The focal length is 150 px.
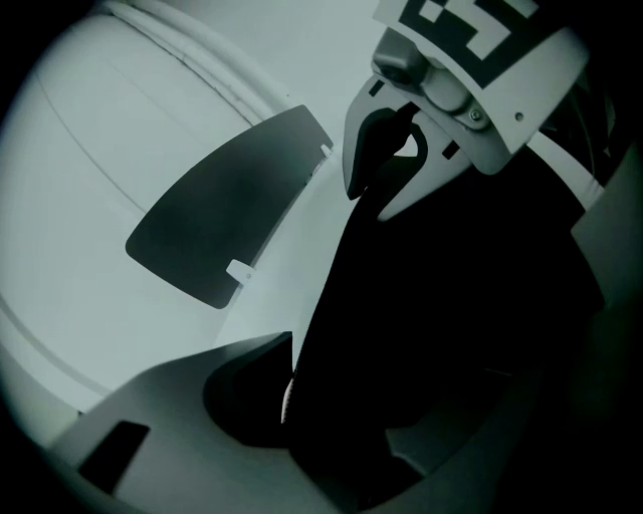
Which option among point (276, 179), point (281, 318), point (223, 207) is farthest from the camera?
point (276, 179)

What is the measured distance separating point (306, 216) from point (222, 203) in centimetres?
20.3

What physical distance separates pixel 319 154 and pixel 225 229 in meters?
0.521

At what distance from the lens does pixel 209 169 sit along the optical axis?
0.274 metres

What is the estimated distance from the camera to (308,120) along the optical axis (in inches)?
20.97

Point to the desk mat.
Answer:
[442, 300]

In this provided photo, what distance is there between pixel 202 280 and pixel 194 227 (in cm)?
11.2

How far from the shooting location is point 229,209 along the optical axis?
1.036ft

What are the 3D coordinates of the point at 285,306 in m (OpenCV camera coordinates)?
(-0.055, 0.073, 0.220)

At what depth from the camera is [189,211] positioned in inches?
9.73

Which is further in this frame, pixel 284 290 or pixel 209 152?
pixel 209 152

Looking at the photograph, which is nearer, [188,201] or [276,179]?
[188,201]

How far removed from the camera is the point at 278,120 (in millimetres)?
415

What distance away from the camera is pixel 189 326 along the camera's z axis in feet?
1.021

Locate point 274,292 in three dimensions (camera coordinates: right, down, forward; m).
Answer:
(-0.083, 0.061, 0.257)

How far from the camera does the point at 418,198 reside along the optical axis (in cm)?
9.9

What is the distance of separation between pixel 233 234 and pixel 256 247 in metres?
0.066

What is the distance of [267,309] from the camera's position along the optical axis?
242mm
